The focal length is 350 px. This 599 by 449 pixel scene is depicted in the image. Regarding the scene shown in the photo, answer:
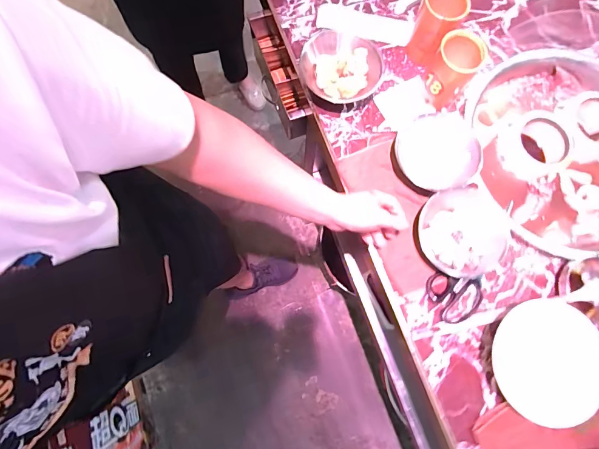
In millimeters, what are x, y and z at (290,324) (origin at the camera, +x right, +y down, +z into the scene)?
(-33, 382, 1344)

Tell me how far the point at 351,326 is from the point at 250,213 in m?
0.60

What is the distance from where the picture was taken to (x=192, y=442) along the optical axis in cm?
126.2

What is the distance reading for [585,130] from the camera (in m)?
0.69

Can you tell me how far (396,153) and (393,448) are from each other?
1.10 m

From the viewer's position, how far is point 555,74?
2.348 feet

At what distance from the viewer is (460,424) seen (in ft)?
1.79

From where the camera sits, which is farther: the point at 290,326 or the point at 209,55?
the point at 209,55

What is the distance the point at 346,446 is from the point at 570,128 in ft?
3.94

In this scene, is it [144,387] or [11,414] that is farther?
[144,387]

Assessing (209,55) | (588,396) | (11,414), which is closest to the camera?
(11,414)

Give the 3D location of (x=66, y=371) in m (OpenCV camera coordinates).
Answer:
(-0.201, 0.128, 0.317)

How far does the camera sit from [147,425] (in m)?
1.22

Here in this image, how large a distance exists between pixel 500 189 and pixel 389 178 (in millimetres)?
253

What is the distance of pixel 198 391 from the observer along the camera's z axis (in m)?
1.29

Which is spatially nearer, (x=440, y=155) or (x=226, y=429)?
(x=440, y=155)

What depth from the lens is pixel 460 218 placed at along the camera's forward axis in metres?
0.60

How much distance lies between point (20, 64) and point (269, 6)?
0.70 metres

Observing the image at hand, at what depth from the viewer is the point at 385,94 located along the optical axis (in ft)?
2.23

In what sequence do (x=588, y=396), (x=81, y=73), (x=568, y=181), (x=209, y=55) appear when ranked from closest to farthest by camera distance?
(x=81, y=73)
(x=588, y=396)
(x=568, y=181)
(x=209, y=55)

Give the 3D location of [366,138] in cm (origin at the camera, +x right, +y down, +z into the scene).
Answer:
(12.8, -16.2, 65.5)

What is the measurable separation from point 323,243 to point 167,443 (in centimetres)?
89.2

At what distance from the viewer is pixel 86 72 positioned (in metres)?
0.21
